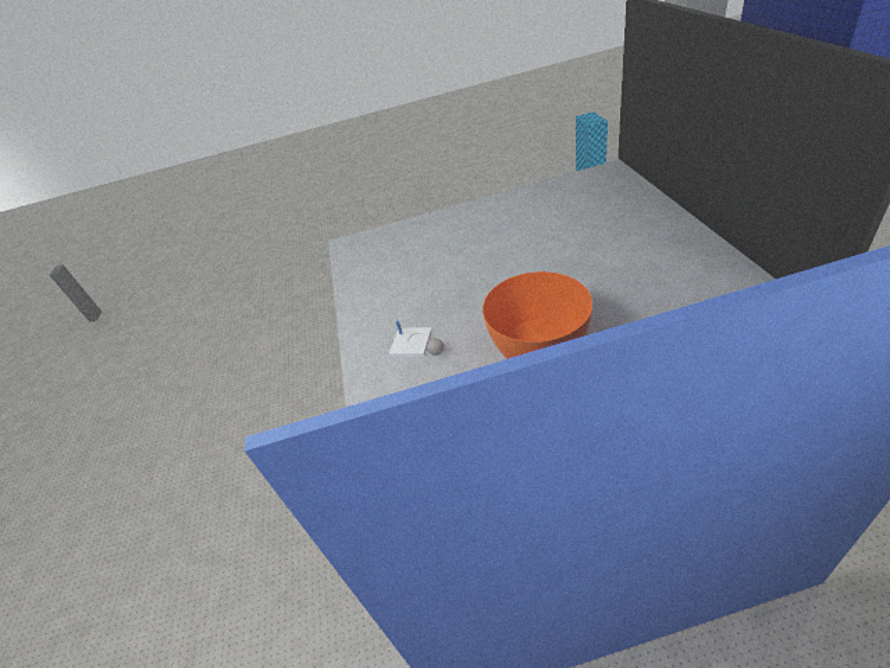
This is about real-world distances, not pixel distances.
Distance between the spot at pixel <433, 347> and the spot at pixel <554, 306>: 317 mm
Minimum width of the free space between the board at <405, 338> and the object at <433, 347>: 10 mm
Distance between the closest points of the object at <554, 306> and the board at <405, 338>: 173 mm
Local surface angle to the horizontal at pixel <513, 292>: 80 deg
